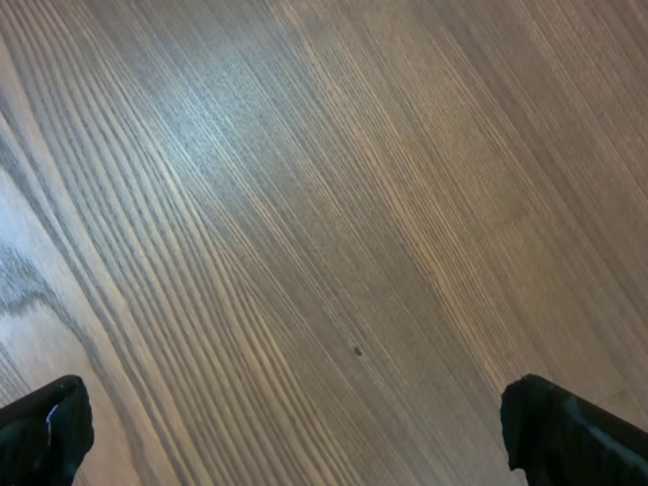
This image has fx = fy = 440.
point (x=203, y=316) camera depth (centimetres) = 29.8
camera-to-point (x=6, y=78) distance (centimetres) = 28.4
viewer distance to point (x=378, y=97) (centimetres) = 33.6
viewer distance to point (x=296, y=218) (centimetres) = 31.6
point (x=49, y=124) camera range (centimetres) = 28.7
point (x=355, y=101) camera distance (centimetres) = 33.2
